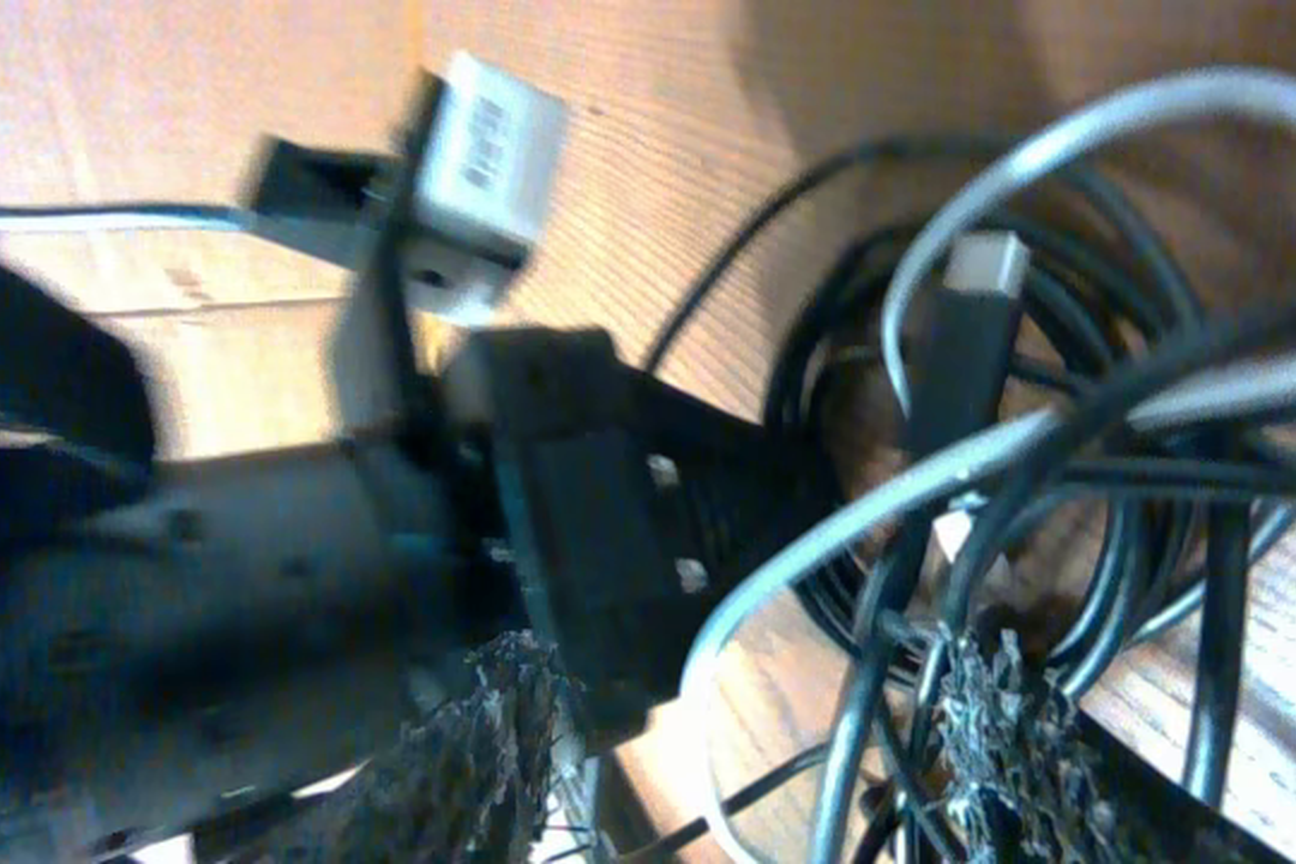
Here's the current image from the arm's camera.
Question: How wide is the white plug, so I know how far to open the claw? (in centimeters) Number only.
Answer: 2.4

Question: Length of the white plug (longest side)? (in centimeters) Number only.
Answer: 4.9

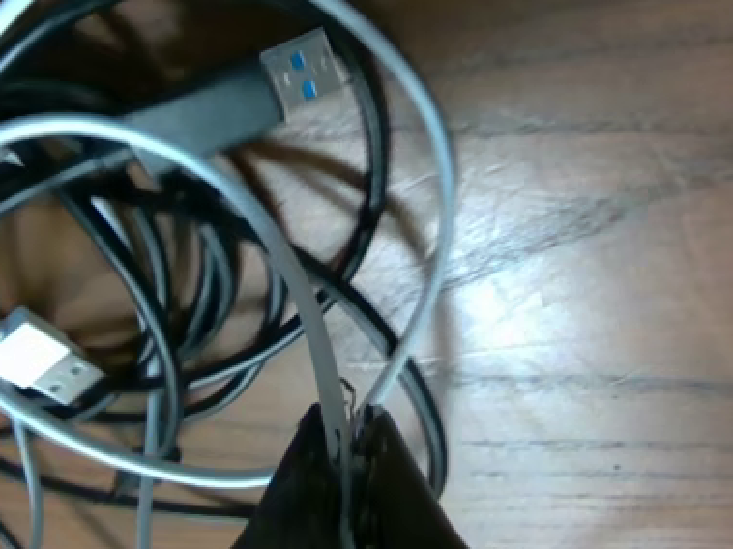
Question: Length of the small silvery connector at pixel [35, 358] (longest side)? (in centimeters) Number only.
Answer: 2.4

